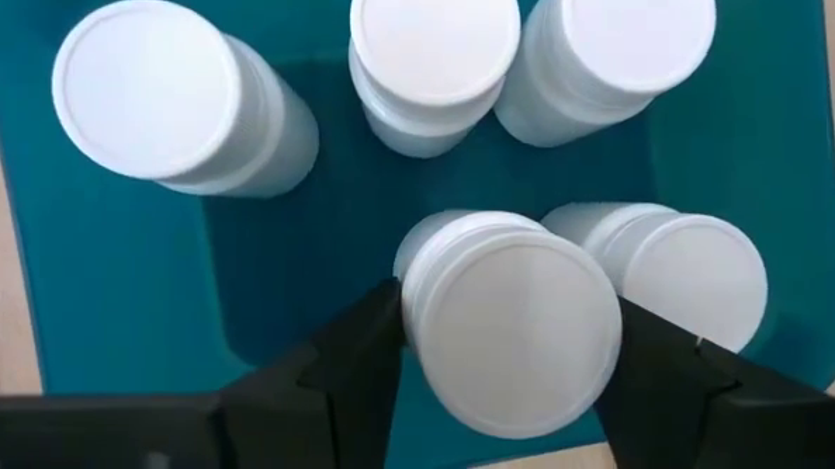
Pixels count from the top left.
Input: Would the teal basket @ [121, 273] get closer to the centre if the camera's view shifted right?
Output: No.
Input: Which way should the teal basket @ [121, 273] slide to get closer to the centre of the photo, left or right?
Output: Right.
